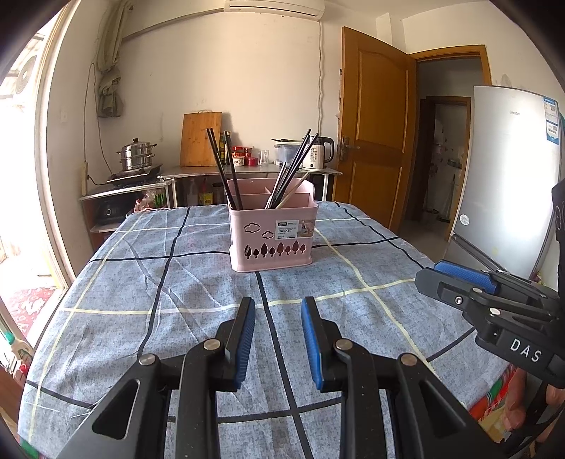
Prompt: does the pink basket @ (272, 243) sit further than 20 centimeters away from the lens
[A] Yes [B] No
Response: [A]

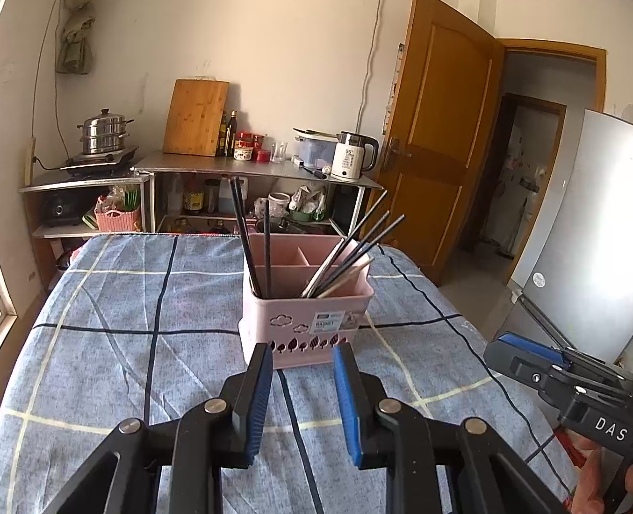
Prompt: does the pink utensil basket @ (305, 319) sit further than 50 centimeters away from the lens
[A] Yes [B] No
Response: [B]

